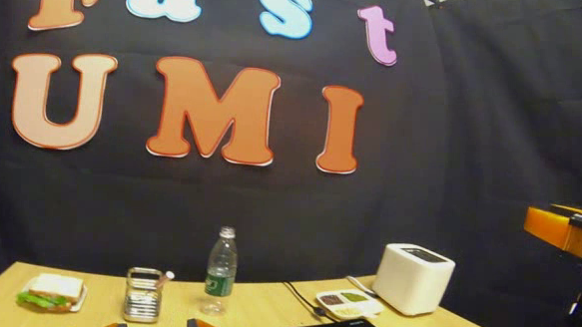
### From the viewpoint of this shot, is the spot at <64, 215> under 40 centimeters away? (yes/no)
No

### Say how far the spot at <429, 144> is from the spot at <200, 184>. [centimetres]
89.5

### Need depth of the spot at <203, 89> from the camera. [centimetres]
84.9

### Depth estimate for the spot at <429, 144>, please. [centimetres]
119.1

